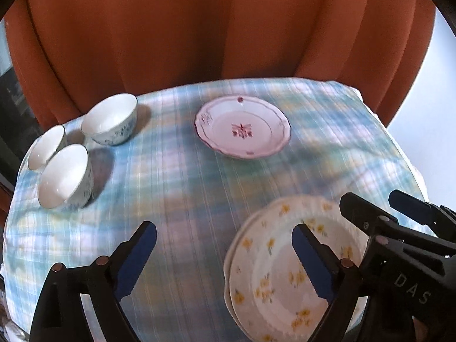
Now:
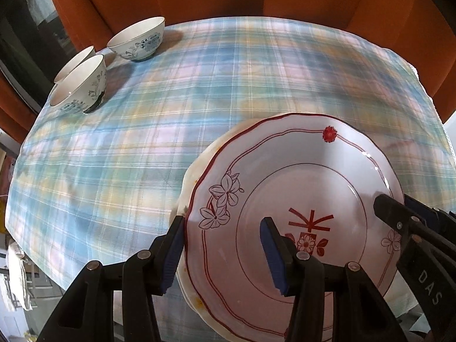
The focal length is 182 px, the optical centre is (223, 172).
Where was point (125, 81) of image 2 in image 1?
[110, 171]
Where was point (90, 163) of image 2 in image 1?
hidden
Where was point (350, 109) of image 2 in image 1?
[315, 167]
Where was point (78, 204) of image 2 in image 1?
hidden
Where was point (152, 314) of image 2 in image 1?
on the gripper
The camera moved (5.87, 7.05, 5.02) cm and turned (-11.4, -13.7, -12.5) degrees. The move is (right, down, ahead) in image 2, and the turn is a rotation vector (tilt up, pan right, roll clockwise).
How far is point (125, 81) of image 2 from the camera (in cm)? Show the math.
Same point in image 1: (110, 171)
Lens distortion: too large to triangulate
Estimated depth: about 27.5 cm
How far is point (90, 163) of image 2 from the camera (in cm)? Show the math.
Same point in image 1: hidden, so can't triangulate
Estimated depth: about 21.0 cm
